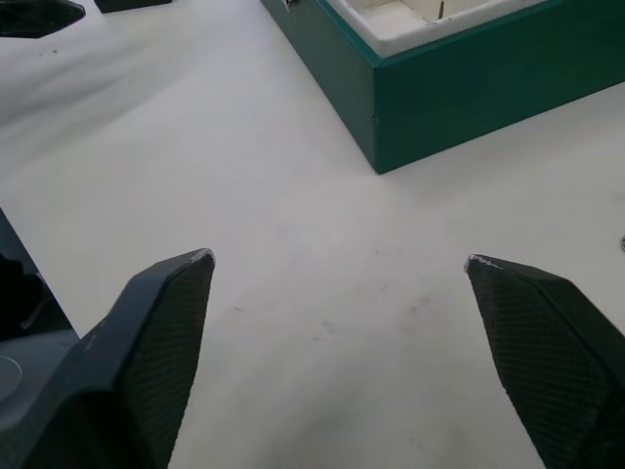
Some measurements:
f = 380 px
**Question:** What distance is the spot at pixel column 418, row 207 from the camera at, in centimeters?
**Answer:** 16.6 cm

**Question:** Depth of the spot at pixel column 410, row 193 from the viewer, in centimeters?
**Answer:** 17.1 cm

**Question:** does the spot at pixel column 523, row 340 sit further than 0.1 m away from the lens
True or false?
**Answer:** false

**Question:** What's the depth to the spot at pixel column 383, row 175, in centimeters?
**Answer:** 18.0 cm

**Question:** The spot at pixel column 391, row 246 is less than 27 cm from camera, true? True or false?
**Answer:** true

